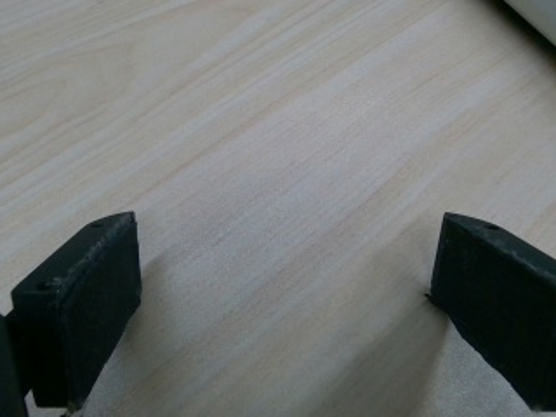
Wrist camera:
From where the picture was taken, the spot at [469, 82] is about 15 centimetres away.
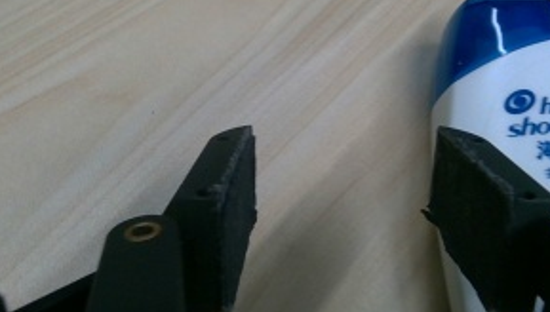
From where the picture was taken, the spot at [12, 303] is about 12 centimetres away.
